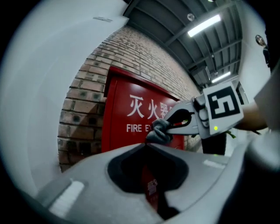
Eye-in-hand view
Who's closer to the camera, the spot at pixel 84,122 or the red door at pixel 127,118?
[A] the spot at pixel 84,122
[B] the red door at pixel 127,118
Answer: B
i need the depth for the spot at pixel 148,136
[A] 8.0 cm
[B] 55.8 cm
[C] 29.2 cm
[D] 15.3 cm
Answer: D
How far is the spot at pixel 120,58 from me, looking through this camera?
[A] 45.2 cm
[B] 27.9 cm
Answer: A
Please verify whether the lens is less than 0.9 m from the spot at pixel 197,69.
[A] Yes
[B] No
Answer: B
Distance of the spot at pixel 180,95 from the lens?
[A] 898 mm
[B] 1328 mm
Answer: A
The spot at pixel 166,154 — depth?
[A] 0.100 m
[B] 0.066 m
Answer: B
